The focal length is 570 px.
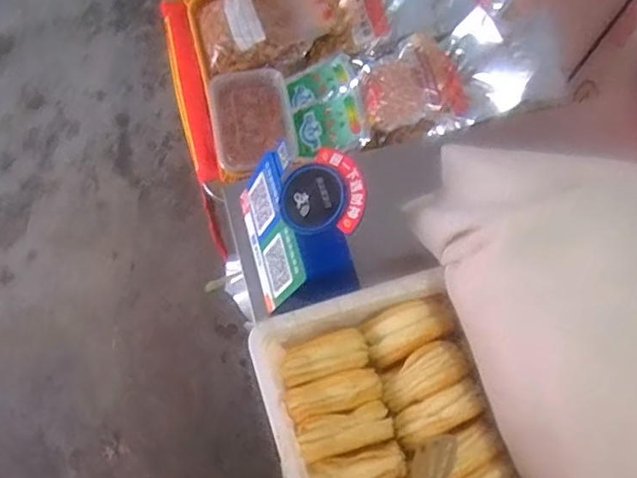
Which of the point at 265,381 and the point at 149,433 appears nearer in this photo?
the point at 265,381

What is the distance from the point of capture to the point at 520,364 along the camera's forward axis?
1.696 feet

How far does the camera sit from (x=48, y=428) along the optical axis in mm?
1431

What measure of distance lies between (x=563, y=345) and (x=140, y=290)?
128.7 centimetres

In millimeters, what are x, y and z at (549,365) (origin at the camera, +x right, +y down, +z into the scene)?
(189, 104, 490)

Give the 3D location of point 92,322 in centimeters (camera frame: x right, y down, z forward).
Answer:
(-60.5, 22.3, 150.2)

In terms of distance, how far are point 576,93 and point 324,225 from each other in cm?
87.7

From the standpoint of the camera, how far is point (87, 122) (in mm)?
1724

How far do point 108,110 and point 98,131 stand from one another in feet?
0.24

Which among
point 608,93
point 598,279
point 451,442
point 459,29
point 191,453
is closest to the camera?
point 598,279

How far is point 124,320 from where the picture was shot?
148.7 cm

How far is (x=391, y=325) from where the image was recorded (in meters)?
0.61

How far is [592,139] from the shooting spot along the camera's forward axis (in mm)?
1206

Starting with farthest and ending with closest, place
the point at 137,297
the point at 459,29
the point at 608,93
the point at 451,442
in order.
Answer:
the point at 137,297, the point at 608,93, the point at 459,29, the point at 451,442

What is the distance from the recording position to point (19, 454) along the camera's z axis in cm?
140.4

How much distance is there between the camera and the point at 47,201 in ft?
5.30

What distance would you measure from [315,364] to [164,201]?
1.15 m

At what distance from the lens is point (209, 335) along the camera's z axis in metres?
1.45

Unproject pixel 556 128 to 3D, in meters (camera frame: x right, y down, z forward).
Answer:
(0.521, -0.244, 1.304)

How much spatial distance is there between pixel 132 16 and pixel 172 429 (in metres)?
1.30

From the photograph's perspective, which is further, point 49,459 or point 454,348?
point 49,459

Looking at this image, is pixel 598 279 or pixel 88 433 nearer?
pixel 598 279

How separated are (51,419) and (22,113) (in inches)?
36.68
